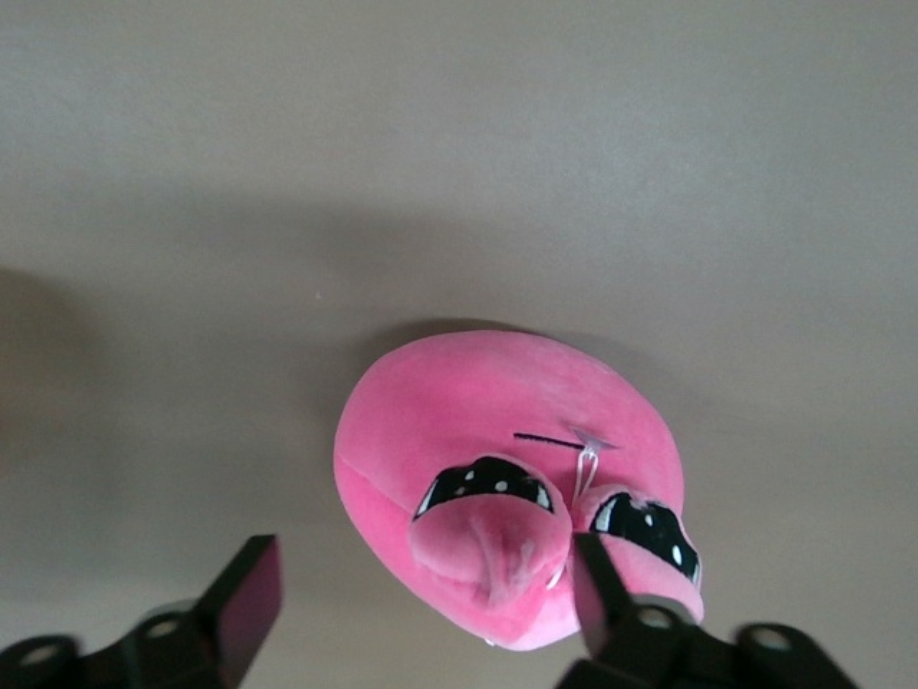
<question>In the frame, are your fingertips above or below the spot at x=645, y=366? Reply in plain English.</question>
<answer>The fingertips appear below the spot at x=645, y=366 in the frame.</answer>
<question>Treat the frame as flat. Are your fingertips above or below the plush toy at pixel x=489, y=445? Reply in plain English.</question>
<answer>The fingertips appear below the plush toy at pixel x=489, y=445 in the frame.</answer>
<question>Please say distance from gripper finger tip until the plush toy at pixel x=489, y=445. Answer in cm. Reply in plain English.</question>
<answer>approx 7.5 cm</answer>
